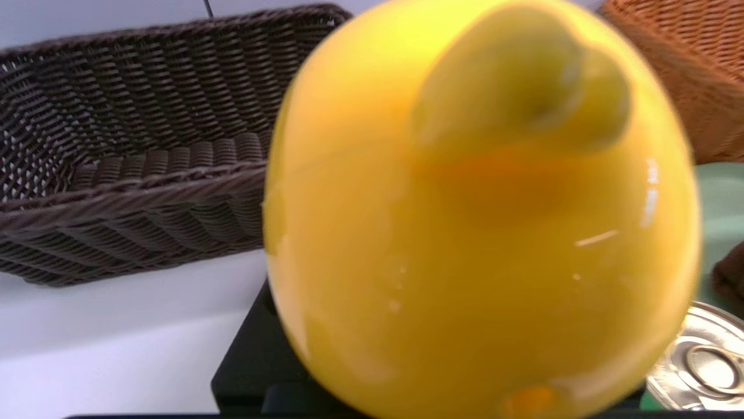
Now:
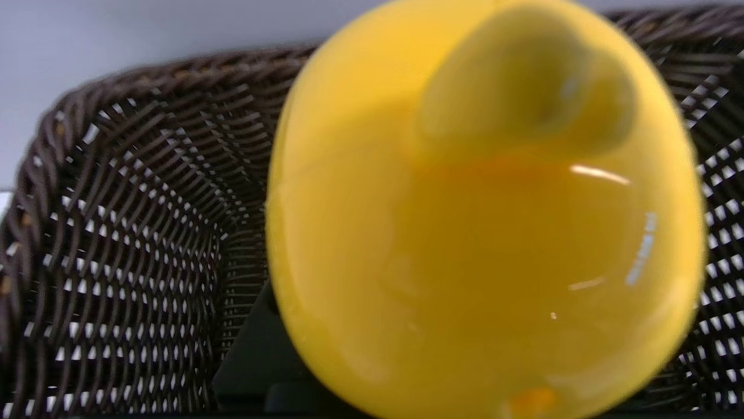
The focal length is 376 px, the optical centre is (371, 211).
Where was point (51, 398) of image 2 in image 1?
out of view
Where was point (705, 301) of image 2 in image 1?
hidden
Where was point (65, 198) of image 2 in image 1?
out of view
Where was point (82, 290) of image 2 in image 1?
out of view
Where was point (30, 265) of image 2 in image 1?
out of view
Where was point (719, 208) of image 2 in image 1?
hidden
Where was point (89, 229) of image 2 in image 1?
out of view
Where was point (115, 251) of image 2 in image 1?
out of view
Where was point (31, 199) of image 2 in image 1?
out of view
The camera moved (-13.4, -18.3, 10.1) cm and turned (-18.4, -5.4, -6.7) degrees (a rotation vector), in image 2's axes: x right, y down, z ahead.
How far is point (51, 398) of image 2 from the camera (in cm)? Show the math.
In image 1: out of view, so can't triangulate
Estimated depth ≈ 12.6 cm
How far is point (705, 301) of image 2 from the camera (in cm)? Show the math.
In image 1: hidden, so can't triangulate
Estimated depth ≈ 17.1 cm
